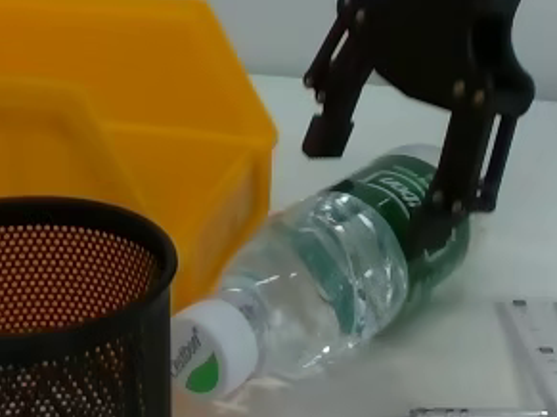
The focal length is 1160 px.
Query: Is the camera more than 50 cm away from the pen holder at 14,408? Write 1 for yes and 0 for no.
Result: 0
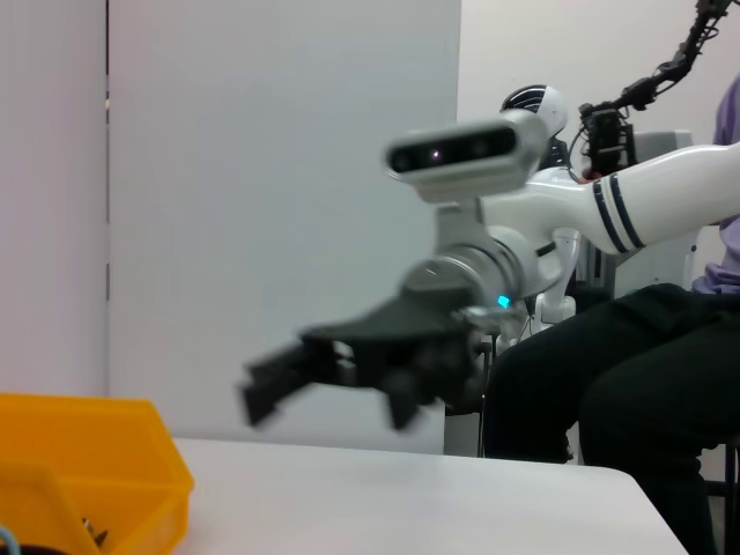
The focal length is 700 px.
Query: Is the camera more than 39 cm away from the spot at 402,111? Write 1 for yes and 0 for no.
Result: 1
